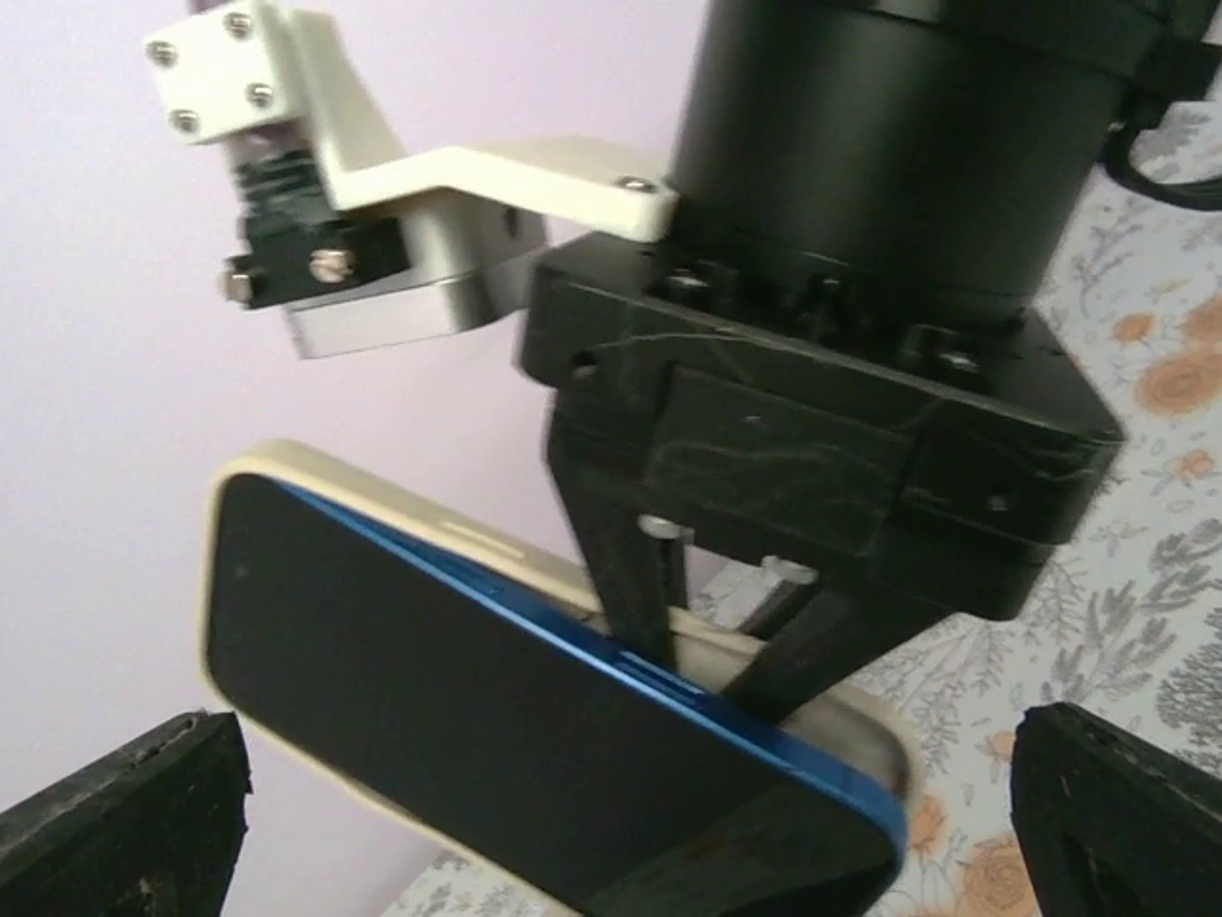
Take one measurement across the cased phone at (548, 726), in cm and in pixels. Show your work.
Real size ~ 14.7 cm
Edge pixels: (208, 579), (895, 877)
Size in pixels = sqrt((895 - 208)**2 + (877 - 579)**2) = 749 px
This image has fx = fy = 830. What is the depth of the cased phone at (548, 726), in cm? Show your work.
Distance = focal length * real size / size in pixels = 830 * 14.7 / 749 = 16.3 cm
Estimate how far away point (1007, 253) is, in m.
0.102
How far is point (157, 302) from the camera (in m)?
0.388
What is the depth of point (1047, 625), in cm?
33.8
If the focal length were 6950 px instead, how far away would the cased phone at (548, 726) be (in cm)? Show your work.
Distance = focal length * real size / size in pixels = 6950 * 14.7 / 749 = 136.4 cm
